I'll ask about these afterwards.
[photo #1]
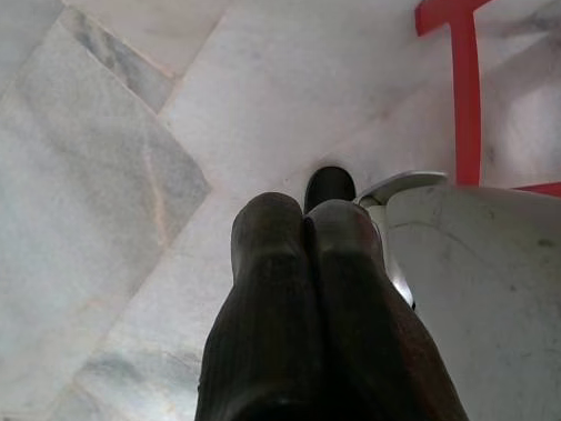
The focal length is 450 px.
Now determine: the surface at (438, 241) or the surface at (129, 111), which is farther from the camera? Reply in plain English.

The surface at (129, 111) is farther.

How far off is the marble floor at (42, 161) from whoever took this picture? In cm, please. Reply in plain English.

64.5 cm, roughly.

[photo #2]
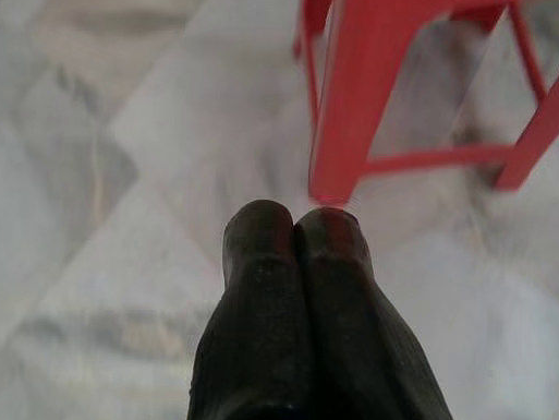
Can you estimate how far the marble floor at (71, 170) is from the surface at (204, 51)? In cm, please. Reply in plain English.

That's roughly 33.8 cm.

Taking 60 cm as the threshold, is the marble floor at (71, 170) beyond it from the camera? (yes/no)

Yes.

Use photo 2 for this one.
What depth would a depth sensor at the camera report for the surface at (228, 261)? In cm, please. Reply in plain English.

The camera is 8.3 cm from the surface at (228, 261).

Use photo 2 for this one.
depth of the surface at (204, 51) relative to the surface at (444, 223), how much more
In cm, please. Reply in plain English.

Roughly 14.2 cm farther from the camera.

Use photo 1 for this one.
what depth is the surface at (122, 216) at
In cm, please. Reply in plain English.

About 64.5 cm.

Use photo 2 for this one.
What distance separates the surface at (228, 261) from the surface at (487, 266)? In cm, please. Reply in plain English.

That's roughly 69.0 cm.

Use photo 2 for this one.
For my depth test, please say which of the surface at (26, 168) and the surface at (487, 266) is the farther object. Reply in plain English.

The surface at (26, 168) is the farther one.

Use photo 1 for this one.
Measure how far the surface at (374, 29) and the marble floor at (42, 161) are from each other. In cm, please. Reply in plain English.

About 50.8 cm apart.

